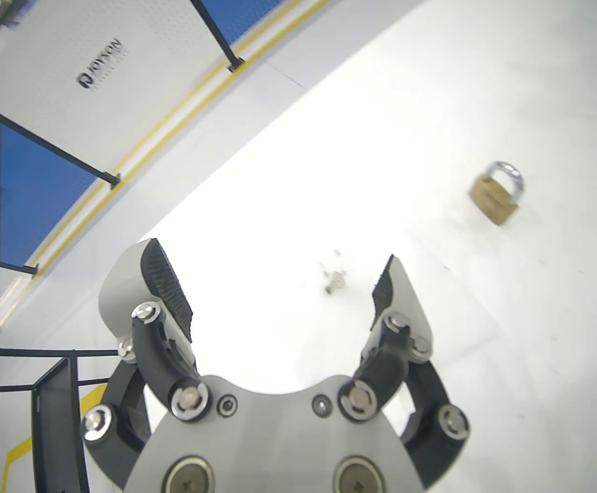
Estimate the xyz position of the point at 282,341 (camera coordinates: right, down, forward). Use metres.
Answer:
(0.000, 0.107, 0.259)

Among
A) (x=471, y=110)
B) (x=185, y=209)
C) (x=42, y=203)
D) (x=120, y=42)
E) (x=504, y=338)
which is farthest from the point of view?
(x=42, y=203)

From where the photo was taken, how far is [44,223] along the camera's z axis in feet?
6.50

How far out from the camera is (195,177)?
1.50m

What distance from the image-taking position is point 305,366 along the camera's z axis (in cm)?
24.0

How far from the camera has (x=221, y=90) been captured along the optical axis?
5.440ft

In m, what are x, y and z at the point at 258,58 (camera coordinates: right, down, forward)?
(-0.180, -1.416, 1.593)

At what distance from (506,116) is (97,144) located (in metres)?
2.43

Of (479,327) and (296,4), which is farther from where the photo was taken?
(296,4)

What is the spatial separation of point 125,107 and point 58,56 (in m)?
0.49

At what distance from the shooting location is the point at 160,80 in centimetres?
160.7

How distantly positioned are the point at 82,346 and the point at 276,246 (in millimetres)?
2016

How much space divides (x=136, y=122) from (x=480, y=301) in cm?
233.6

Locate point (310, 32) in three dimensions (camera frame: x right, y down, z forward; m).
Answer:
(0.194, -1.475, 1.442)

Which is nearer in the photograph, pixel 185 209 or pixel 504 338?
pixel 504 338

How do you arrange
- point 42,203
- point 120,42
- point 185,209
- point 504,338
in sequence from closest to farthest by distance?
1. point 504,338
2. point 185,209
3. point 120,42
4. point 42,203

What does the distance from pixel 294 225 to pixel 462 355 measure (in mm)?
225

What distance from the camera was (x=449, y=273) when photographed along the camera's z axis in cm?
21.4

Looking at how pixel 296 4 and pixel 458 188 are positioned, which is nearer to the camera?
pixel 458 188

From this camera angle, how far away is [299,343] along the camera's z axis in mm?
251

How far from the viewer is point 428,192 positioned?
24.8 cm

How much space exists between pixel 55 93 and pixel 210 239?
2.04m

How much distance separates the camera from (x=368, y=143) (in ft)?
0.98
